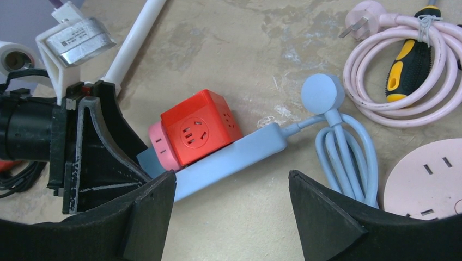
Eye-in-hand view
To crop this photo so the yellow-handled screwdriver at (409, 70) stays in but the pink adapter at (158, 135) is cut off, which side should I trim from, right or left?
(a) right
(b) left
b
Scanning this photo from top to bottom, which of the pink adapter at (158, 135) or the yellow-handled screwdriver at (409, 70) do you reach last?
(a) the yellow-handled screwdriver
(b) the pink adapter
b
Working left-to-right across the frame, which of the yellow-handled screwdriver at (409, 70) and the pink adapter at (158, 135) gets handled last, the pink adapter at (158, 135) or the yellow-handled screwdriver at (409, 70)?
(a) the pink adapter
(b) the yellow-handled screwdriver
b
